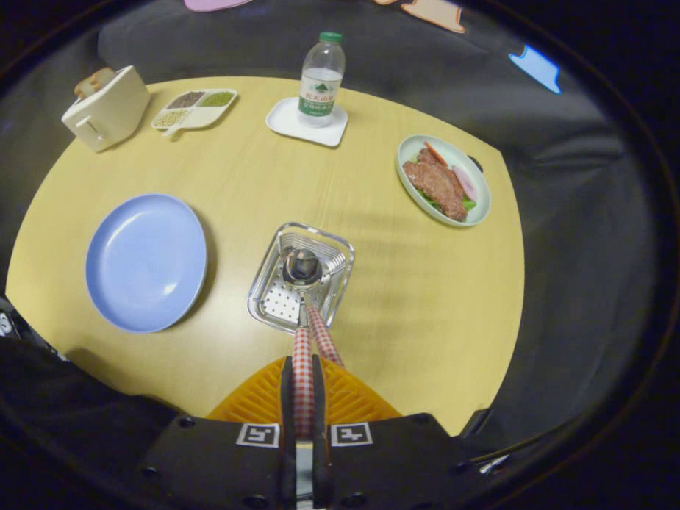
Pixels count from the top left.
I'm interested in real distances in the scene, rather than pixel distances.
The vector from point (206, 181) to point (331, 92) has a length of 25 centimetres.
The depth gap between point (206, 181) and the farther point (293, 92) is 9 centimetres.
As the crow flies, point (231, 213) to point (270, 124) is 21 centimetres.
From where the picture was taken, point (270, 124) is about 36 centimetres away.
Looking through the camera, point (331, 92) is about 29 centimetres away.
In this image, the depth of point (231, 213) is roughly 31 centimetres.
